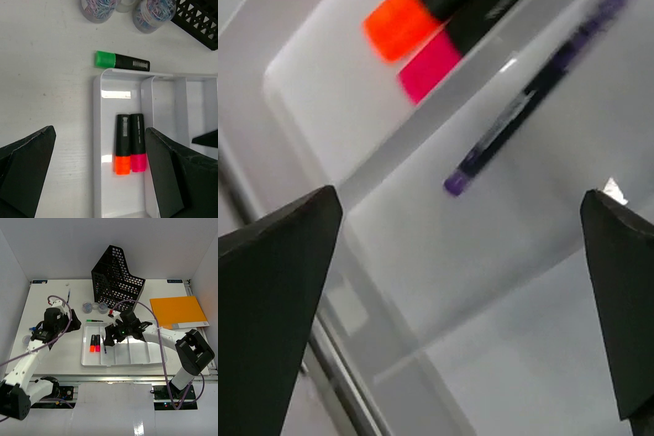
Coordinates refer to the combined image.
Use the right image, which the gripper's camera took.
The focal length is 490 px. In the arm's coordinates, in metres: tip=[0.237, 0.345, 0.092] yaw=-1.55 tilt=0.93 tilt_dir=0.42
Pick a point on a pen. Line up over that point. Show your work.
Pen: pixel (536, 96)
Spot straight below the gripper: (535, 179)
Offset right in the image ≈ 0.002 m
Offset up in the image ≈ 0.034 m
Image right, in the arm's axes = (cos(yaw), sin(yaw)) = (cos(-1.55), sin(-1.55)) = (0.021, -1.000)
Image up, in the arm's axes = (-sin(yaw), cos(yaw)) = (1.000, 0.021)
Move = offset right × image right + offset up × image up = 0.002 × (0.021, -1.000) + 0.034 × (1.000, 0.021) = (0.034, -0.001) m
Goal = tip + move = (0.237, 0.345) + (0.034, -0.001) = (0.271, 0.344) m
Distance to move = √(0.034² + (-0.001)²) = 0.034 m
Already lined up (within 0.02 m)? 0.034 ≥ 0.02, so no
